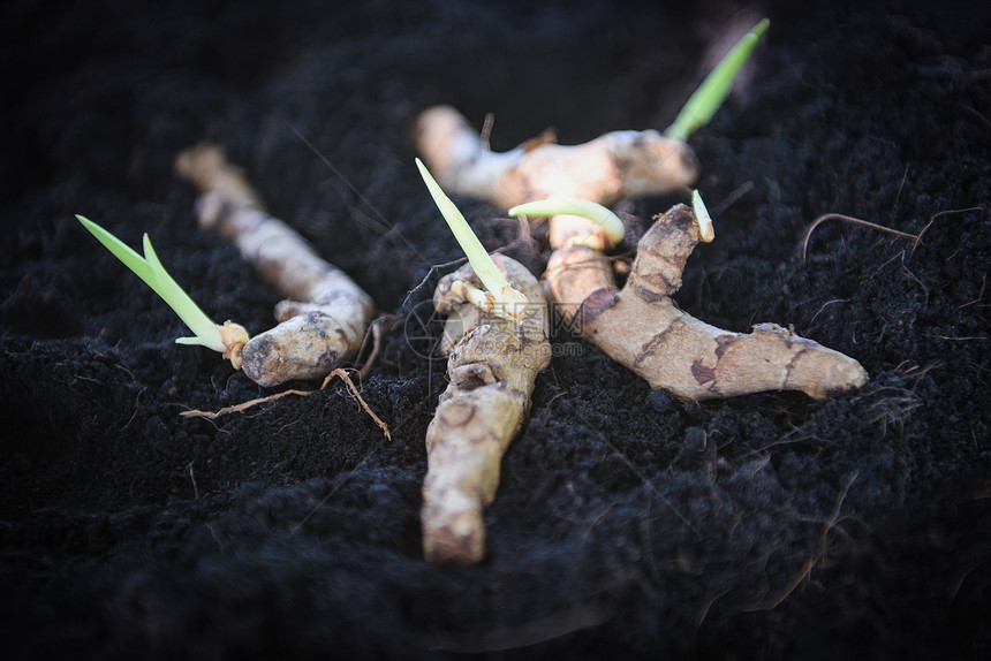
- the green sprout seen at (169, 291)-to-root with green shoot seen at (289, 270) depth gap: 1.5 in.
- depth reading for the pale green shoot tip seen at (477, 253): 4.8 in.
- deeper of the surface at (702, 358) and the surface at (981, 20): The surface at (981, 20).
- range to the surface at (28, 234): 7.1 in.
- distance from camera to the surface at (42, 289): 6.3 in.
